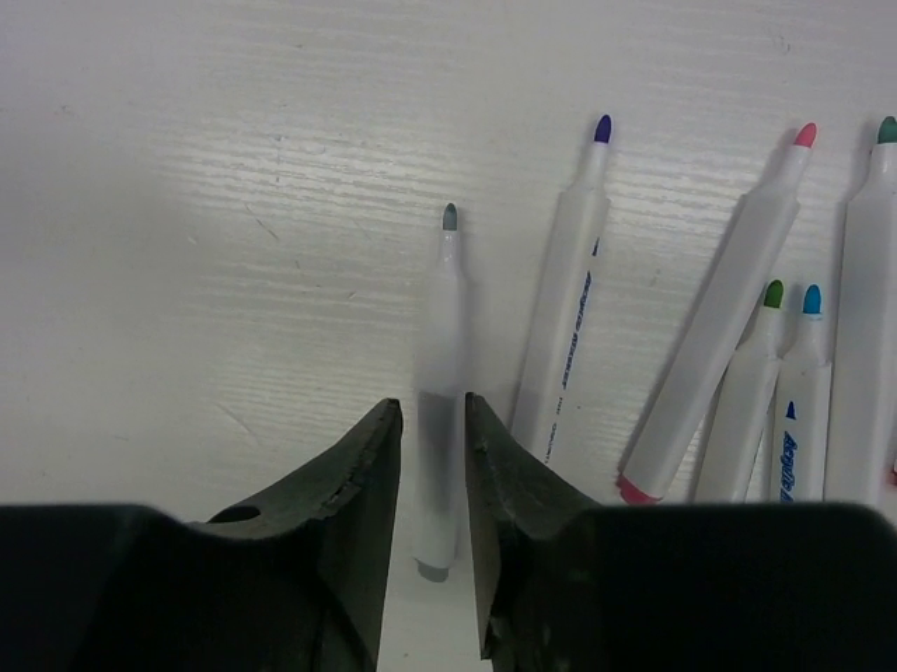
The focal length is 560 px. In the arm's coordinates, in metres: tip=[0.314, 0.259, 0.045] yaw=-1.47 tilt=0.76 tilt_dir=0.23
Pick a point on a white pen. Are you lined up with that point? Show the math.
White pen: at (446, 329)
Going straight down, the gripper lands at: (441, 397)
Error right in the picture: about 0.002 m
Error up in the picture: about 0.020 m
Picture right, in the arm's axes = (cos(yaw), sin(yaw)) = (cos(-1.47), sin(-1.47)) = (0.101, -0.995)
Picture up, in the arm's axes = (-sin(yaw), cos(yaw)) = (0.995, 0.101)
Move = error right * picture right + error up * picture up = 0.002 * (0.101, -0.995) + 0.020 * (0.995, 0.101) = (0.020, 0.000) m
Goal = tip + move = (0.314, 0.259) + (0.020, 0.000) = (0.334, 0.259) m
Length of the move = sqrt(0.020^2 + 0.000^2) = 0.02000 m
Lined up (within 0.02 m)? 0.02000 >= 0.02, so no
